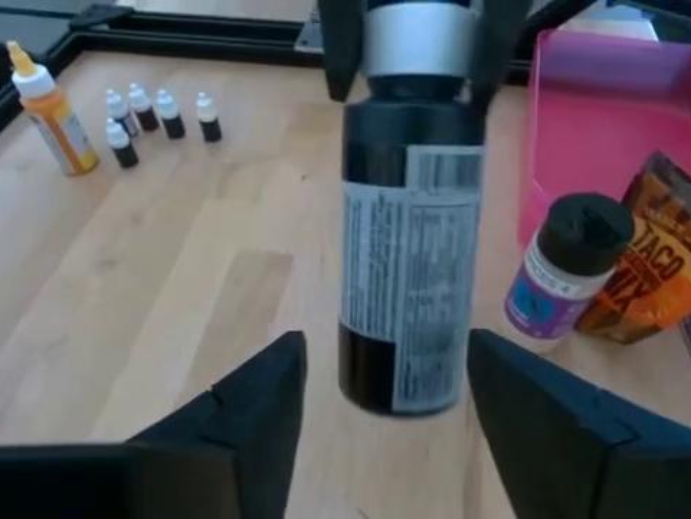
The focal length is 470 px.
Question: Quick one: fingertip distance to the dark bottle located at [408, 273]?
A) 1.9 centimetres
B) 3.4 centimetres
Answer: A)

